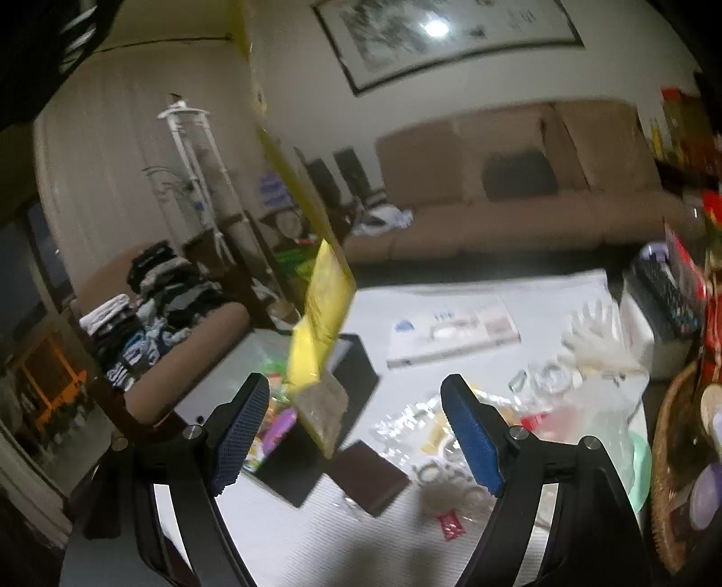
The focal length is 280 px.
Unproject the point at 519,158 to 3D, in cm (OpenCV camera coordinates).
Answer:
(82.9, -71.2, 108.8)

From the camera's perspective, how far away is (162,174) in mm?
1352

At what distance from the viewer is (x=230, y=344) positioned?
1115mm

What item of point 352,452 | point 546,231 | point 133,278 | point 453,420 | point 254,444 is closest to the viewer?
point 453,420

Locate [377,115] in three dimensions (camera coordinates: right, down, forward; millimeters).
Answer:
(163, -1304, 1649)

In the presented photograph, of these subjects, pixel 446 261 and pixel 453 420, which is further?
pixel 446 261

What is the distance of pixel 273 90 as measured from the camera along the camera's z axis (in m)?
1.83

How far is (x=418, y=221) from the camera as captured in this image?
4.431 ft

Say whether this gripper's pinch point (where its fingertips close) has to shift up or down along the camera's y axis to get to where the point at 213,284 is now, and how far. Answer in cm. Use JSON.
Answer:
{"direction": "up", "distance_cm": 11.3}

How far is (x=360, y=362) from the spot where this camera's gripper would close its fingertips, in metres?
0.34

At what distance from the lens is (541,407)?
1.000 ft

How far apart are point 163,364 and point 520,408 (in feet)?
3.80

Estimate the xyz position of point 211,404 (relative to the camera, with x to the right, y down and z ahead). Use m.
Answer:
(-0.327, 0.240, 0.546)

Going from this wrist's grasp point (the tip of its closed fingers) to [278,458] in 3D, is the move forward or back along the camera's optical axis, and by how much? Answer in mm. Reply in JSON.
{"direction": "forward", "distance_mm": 178}

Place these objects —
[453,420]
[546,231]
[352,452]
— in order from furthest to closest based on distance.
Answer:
[546,231]
[352,452]
[453,420]

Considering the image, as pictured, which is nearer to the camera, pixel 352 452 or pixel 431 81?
pixel 352 452

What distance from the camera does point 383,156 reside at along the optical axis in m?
1.68

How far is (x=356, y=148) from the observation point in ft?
6.12

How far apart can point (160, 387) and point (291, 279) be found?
1.18 m

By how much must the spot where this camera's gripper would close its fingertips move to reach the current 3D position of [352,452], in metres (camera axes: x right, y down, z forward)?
(-0.003, 0.178, 0.221)

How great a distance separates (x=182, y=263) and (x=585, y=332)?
1521 mm

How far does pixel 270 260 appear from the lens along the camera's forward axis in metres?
1.63

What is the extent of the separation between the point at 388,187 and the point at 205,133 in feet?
4.04

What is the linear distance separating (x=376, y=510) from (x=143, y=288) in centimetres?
128.8

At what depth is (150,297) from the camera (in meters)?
1.07

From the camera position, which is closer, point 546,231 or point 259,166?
point 546,231

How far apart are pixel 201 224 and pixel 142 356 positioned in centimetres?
89.6
